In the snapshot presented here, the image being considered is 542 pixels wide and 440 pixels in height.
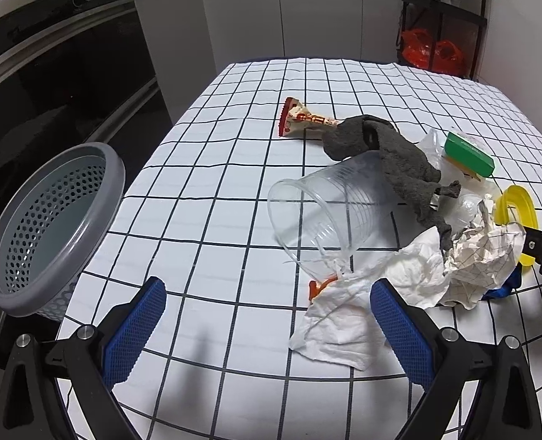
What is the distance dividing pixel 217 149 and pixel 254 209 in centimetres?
10.6

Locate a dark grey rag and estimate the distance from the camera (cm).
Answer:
[389,159], 15.9 cm

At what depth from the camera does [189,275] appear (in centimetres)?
18.3

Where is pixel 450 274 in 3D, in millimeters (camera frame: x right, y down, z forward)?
(105, 33, 121)

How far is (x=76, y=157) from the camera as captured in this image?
0.303 metres

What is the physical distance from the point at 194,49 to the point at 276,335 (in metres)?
1.094

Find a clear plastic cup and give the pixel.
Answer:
[327, 213]

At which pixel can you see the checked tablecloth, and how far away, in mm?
[227,188], 235 mm

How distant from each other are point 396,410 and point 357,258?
0.113 m

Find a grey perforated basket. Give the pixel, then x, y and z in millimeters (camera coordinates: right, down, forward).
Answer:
(52,221), at (-381, 8, 326)

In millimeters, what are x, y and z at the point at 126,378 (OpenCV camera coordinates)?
(-49, 55, 65)

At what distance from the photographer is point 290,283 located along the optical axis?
0.173 metres

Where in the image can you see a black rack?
(443,1)

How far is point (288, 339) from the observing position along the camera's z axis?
14.8 cm

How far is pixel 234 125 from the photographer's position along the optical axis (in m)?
0.304

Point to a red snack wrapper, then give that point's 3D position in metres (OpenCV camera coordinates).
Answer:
(302, 121), at (0.034, -0.104, 0.256)

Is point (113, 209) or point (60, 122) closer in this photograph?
point (113, 209)

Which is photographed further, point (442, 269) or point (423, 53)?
point (423, 53)

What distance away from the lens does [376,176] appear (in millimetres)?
172

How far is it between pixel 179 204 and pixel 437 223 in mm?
212

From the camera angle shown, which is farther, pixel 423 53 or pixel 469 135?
pixel 423 53

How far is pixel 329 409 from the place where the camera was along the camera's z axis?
116mm

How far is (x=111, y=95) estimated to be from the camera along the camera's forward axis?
0.502 metres
